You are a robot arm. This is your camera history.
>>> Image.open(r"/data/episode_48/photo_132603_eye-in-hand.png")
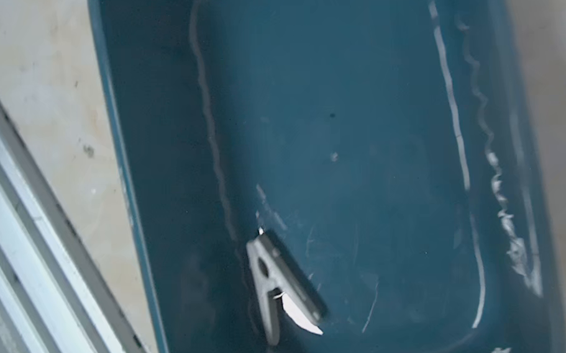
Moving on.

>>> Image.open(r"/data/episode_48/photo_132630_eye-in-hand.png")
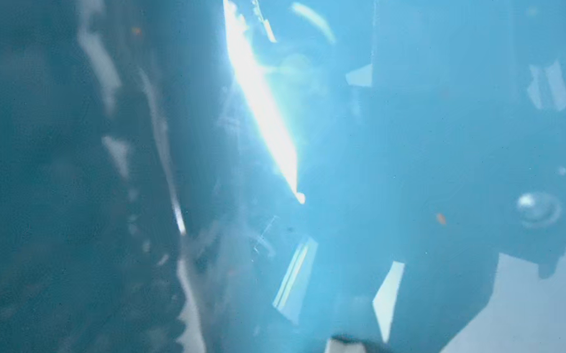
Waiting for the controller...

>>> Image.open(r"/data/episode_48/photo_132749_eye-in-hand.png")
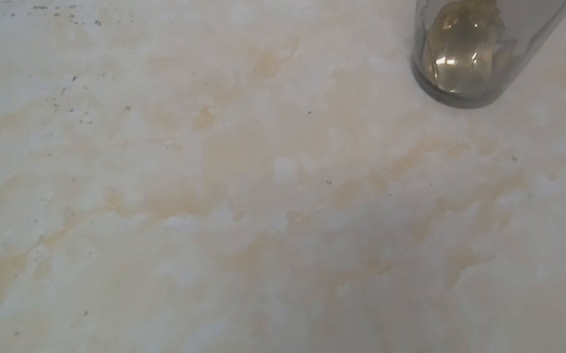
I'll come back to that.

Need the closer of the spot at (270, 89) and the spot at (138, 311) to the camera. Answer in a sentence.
Comparing the spot at (270, 89) and the spot at (138, 311), the smaller distance from the camera belongs to the spot at (138, 311).
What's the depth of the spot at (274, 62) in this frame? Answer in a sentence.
The depth at the spot at (274, 62) is 24.7 cm.
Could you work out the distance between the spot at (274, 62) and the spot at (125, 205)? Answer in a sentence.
The distance separating the spot at (274, 62) and the spot at (125, 205) is roughly 10.8 cm.
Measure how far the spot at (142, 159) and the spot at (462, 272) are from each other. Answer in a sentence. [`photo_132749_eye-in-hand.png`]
The distance separating the spot at (142, 159) and the spot at (462, 272) is roughly 16.8 cm.
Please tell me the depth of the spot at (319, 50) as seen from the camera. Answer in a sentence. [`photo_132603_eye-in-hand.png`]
Measured from the camera, the spot at (319, 50) is 22.3 cm away.
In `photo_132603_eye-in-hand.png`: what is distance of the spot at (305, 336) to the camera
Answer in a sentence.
The spot at (305, 336) appears at a camera distance of 23.5 cm.
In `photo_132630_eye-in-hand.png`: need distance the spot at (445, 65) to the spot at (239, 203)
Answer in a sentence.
The distance separating the spot at (445, 65) and the spot at (239, 203) is roughly 5.0 cm.
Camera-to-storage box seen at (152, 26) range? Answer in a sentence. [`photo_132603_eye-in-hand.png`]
The estimated depth of the storage box seen at (152, 26) from the camera is 21.1 cm.
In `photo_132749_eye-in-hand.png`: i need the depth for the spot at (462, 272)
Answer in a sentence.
In camera coordinates, the spot at (462, 272) has a depth of 18.6 cm.
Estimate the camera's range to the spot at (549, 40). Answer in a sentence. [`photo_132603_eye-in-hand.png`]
Looking through the camera, the spot at (549, 40) is about 18.9 cm away.
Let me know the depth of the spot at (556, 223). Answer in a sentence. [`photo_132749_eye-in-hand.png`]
The spot at (556, 223) has a depth from the camera of 19.1 cm.
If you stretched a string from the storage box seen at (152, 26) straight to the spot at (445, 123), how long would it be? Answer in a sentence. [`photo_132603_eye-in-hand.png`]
The spot at (445, 123) lies at a distance from the storage box seen at (152, 26) of about 15.2 cm.
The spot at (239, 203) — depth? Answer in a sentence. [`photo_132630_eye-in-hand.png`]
The spot at (239, 203) has a depth from the camera of 9.3 cm.
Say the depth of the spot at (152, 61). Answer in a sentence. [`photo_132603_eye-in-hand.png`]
The estimated depth of the spot at (152, 61) from the camera is 20.9 cm.
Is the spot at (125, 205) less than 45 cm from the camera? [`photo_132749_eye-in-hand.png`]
yes
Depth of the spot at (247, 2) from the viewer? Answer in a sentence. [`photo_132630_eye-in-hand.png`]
From the look of it, the spot at (247, 2) is 6.8 cm from the camera.
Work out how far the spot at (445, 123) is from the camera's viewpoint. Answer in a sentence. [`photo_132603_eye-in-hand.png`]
Measured from the camera, the spot at (445, 123) is 20.5 cm away.
